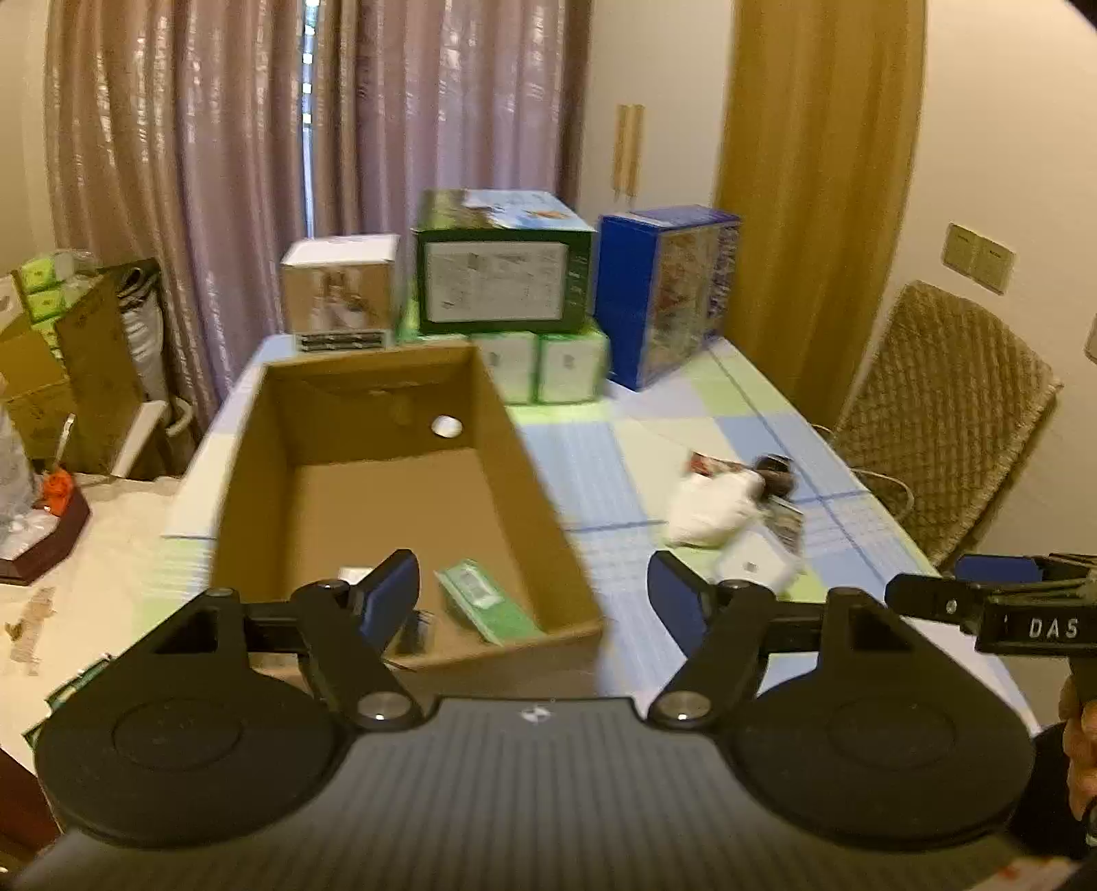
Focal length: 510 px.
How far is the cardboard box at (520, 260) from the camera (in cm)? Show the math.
Actual span ~ 19.3 cm
Edges: (416, 261), (590, 260)
Span in pixels = sqrt((590 - 416)**2 + (261 - 260)**2) = 174 px
Distance from the camera = focal length * actual span / span in pixels = 510 * 19.3 / 174 = 56.6 cm
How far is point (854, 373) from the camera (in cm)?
104.6
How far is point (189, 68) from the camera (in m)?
0.951
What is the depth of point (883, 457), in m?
0.899
